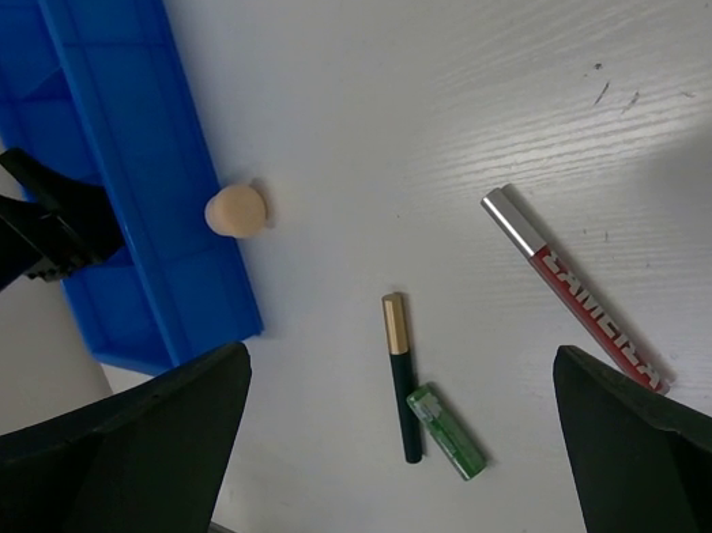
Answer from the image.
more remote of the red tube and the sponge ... sponge
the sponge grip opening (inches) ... 2
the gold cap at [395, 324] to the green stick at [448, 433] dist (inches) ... 3
